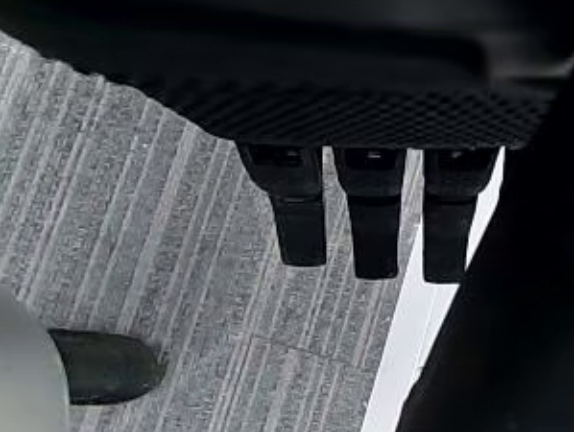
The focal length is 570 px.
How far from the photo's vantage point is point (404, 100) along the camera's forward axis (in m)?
0.07

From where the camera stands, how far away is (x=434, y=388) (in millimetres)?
61

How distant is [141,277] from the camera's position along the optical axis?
63.9cm

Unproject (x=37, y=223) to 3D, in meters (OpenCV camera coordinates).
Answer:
(-0.235, 0.012, 0.627)

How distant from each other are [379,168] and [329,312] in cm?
56.0

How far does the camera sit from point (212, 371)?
63.8 centimetres

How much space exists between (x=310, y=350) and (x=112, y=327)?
208 mm

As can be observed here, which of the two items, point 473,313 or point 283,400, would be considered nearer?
point 473,313

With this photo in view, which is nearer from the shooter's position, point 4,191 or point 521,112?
point 521,112

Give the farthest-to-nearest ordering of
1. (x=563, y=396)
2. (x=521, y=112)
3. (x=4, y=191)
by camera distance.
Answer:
1. (x=4, y=191)
2. (x=521, y=112)
3. (x=563, y=396)

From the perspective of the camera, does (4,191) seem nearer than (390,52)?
No

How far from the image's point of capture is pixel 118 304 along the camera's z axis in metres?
0.63

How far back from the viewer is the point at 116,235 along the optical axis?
0.64 m

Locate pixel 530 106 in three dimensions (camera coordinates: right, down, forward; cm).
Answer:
(2.9, -1.4, 6.8)

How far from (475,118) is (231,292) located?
0.60m

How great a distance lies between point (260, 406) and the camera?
0.64 metres

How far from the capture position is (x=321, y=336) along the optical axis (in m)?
0.67

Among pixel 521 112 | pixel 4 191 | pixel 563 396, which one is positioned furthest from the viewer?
pixel 4 191

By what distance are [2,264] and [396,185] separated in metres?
0.55

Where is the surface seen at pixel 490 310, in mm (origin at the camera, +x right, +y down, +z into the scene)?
(20, 9, 55)

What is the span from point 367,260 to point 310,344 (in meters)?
0.51

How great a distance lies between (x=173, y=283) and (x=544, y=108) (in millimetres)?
601

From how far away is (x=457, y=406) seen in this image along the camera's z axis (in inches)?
2.27
